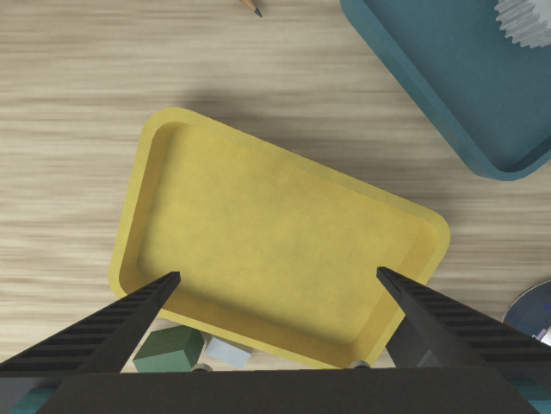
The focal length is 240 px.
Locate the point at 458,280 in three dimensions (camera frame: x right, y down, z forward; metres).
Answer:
(0.145, 0.058, 0.187)

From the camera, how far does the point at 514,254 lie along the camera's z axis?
0.181m

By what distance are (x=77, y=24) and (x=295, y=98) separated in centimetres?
14.1

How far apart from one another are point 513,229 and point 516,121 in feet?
0.258

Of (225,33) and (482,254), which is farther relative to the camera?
(482,254)

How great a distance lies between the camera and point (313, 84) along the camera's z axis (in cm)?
15.2

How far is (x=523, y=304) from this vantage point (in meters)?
0.181

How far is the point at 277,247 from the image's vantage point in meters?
0.179

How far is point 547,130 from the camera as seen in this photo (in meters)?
0.154

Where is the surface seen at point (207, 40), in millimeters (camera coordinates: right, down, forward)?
(-42, -103, 146)

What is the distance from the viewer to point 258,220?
173 millimetres

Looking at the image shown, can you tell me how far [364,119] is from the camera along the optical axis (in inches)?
6.17

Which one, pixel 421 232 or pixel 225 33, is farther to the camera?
pixel 421 232

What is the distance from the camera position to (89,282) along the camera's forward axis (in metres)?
0.192

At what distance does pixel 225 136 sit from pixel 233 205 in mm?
52

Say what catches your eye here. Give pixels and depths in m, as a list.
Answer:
- block (228, 351): 0.197 m
- tray (268, 242): 0.178 m

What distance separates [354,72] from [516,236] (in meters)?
0.172
